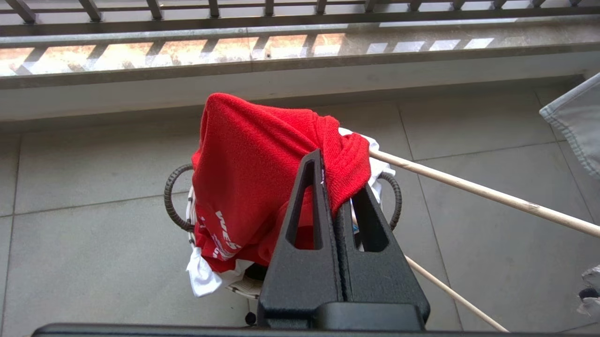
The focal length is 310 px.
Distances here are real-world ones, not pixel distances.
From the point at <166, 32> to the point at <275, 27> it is 27.1 centimeters.
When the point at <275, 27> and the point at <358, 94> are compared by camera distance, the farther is the point at <358, 94>.
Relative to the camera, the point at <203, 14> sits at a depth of 71.7 centimeters.
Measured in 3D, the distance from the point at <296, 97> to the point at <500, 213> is 79.4 centimeters.
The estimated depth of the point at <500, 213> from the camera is 102.7 centimeters.
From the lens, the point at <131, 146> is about 93.7 centimeters away.
